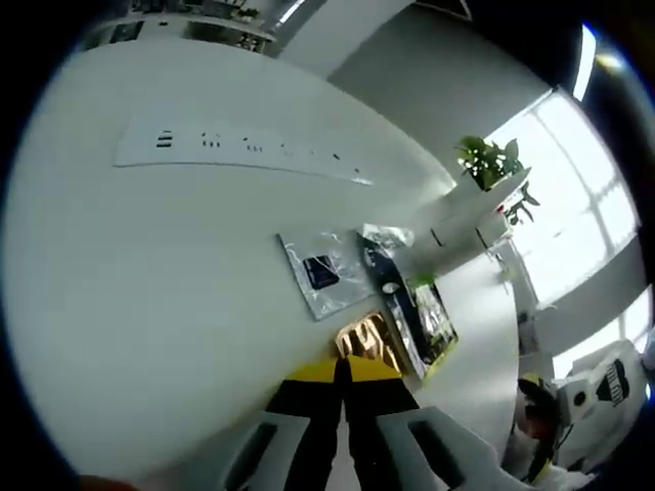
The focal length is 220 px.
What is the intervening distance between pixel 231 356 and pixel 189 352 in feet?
0.07

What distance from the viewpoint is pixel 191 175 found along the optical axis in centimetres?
11.4

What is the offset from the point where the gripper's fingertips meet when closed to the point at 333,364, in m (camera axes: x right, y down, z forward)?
(0.001, 0.003, -0.025)

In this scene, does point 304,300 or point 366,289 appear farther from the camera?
point 366,289

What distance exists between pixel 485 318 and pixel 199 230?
455 mm

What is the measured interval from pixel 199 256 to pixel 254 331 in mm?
49

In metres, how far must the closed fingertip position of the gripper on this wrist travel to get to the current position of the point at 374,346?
0.03

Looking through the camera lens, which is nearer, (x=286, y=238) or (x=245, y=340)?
(x=245, y=340)

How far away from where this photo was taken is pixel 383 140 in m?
0.49

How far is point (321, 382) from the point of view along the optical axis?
84 mm

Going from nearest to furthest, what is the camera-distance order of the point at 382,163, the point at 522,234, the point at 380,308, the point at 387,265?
the point at 380,308 → the point at 387,265 → the point at 382,163 → the point at 522,234

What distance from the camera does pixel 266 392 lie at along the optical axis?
8.5 cm

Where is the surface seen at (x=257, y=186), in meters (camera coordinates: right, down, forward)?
(-0.058, -0.053, 0.147)

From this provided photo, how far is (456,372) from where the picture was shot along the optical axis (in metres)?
0.18

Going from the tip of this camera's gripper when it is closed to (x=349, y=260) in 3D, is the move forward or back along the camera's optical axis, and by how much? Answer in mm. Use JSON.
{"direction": "forward", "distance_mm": 45}

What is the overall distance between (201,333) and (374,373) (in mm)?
81

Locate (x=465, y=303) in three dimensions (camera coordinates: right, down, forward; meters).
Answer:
(0.203, 0.072, 0.294)

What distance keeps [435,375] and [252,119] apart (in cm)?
31.7

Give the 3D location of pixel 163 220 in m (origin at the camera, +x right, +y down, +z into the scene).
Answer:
(-0.095, -0.021, 0.090)

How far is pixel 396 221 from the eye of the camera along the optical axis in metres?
0.26

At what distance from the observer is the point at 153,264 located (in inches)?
3.07

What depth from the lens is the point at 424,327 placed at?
17.6 centimetres

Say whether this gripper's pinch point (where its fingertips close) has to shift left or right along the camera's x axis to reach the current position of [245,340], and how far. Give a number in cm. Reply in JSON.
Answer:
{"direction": "left", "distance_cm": 4.1}

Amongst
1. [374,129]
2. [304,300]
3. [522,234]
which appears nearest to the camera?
[304,300]

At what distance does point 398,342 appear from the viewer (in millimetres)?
155

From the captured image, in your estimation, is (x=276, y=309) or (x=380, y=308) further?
(x=380, y=308)

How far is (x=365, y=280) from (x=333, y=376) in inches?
3.60
